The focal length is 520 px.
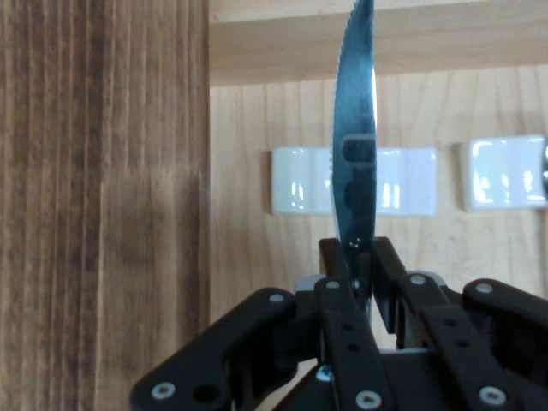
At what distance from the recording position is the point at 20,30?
0.878 feet

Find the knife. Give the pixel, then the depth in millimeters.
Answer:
(355,154), 182 millimeters

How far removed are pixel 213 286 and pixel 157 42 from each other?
16.0 centimetres

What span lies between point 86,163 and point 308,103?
15.9 cm

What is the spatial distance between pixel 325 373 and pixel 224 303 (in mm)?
236

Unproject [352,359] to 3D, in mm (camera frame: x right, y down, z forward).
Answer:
(16, 31, 105)

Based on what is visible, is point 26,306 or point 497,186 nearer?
point 26,306

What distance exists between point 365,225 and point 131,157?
0.12m

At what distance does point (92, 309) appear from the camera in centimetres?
24.1

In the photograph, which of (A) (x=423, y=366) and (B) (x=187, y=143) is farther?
(B) (x=187, y=143)

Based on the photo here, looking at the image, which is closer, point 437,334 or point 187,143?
point 437,334

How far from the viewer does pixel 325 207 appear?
32.6 centimetres

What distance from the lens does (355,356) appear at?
106mm

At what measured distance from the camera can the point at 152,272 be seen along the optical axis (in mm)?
239

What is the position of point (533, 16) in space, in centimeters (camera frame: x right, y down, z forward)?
(13.7, -10.0, 27.6)

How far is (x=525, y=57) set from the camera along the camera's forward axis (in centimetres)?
32.9

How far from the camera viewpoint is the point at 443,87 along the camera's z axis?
0.34 m

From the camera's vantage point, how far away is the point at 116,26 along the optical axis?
26.1 cm
